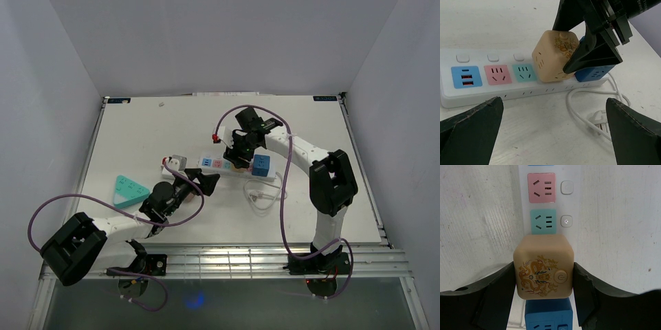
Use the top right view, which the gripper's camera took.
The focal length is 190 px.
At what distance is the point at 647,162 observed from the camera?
76mm

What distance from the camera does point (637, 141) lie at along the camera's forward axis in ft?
0.283

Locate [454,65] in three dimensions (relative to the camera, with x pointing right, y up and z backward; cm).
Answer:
(-12.7, 2.2, -25.6)

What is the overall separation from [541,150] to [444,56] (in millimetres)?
185

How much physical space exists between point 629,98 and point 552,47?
265mm

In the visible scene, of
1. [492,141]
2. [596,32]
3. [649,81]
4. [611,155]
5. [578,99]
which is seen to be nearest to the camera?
[492,141]

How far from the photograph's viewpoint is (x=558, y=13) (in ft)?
0.825

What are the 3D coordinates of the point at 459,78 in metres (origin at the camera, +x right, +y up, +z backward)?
(-0.117, 0.005, -0.249)

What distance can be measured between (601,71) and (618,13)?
0.182 metres

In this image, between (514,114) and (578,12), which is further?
(514,114)

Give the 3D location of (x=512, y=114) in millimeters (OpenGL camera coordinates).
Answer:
(-57, -47, -286)

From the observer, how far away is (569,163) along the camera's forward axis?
282mm

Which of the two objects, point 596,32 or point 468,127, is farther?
point 596,32

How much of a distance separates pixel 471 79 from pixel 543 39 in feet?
0.366

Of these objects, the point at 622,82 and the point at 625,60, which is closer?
the point at 622,82

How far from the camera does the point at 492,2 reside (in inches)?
16.05

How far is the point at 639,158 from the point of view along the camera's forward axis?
0.276 ft

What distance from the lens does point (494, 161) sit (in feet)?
0.792

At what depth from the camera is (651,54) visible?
60.8 cm

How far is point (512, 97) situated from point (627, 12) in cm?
19.8

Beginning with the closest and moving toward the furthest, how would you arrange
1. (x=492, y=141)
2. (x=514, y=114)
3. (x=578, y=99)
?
(x=492, y=141) → (x=514, y=114) → (x=578, y=99)

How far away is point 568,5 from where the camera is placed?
238 mm

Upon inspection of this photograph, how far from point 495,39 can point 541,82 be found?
12.8 cm
